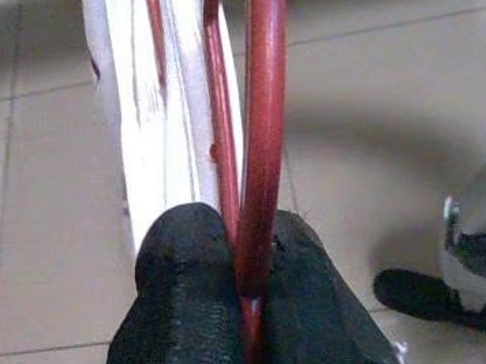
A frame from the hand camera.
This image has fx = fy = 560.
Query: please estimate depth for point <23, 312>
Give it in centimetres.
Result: 89.8 cm.
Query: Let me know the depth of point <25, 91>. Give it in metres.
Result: 1.094 m.
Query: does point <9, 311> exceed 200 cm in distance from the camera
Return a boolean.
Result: False
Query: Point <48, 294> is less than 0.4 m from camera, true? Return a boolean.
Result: False
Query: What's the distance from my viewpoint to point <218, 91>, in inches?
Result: 4.9 in.
